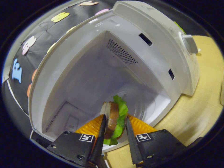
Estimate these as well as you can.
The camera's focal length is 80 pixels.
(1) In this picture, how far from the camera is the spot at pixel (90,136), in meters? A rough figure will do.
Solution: 0.06 m
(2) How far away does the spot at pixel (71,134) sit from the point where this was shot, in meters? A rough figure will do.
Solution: 0.05 m
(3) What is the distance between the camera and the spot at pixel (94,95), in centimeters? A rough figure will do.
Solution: 30 cm
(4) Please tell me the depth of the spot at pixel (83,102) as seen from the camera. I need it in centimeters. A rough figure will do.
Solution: 29 cm
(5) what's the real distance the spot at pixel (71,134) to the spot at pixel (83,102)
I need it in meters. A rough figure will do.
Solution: 0.25 m
